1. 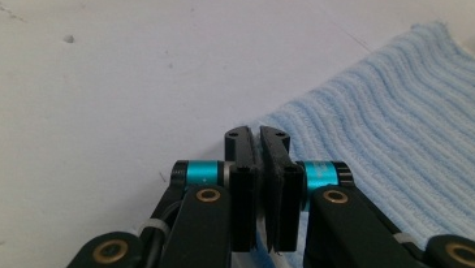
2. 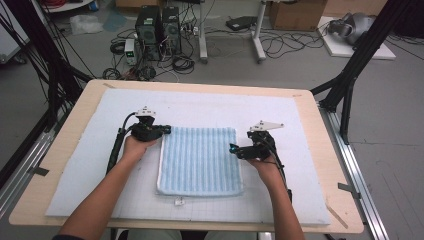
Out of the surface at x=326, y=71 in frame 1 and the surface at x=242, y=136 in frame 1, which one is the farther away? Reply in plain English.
From the camera's viewpoint, the farther of the surface at x=326, y=71 in frame 1 and the surface at x=242, y=136 in frame 1 is the surface at x=326, y=71 in frame 1.
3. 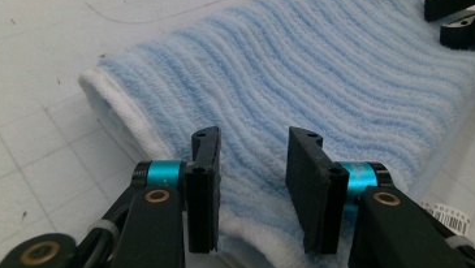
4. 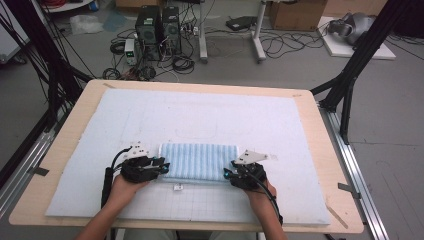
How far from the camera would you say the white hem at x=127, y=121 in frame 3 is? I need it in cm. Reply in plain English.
Seen from the camera, the white hem at x=127, y=121 in frame 3 lies at a depth of 9.5 centimetres.
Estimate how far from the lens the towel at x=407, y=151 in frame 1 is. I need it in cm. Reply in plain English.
The distance from the camera to the towel at x=407, y=151 in frame 1 is 15.8 centimetres.
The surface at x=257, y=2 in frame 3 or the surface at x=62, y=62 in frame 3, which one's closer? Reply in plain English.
Between the surface at x=257, y=2 in frame 3 and the surface at x=62, y=62 in frame 3, the nearer to the camera turns out to be the surface at x=62, y=62 in frame 3.
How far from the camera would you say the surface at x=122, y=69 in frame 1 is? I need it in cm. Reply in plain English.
In camera coordinates, the surface at x=122, y=69 in frame 1 has a depth of 15.3 centimetres.
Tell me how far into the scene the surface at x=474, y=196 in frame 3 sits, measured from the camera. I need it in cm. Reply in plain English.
The photo places the surface at x=474, y=196 in frame 3 at a depth of 14.6 centimetres.
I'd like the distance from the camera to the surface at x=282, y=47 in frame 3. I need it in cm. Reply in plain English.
The distance between the lens and the surface at x=282, y=47 in frame 3 is 17.3 centimetres.
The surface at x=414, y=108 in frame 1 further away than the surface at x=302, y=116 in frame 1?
Yes
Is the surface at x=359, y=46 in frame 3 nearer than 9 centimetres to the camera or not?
No
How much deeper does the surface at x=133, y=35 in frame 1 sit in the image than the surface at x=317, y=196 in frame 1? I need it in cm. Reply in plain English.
Relative to the camera, the surface at x=133, y=35 in frame 1 is deeper than the surface at x=317, y=196 in frame 1 by 9.9 centimetres.
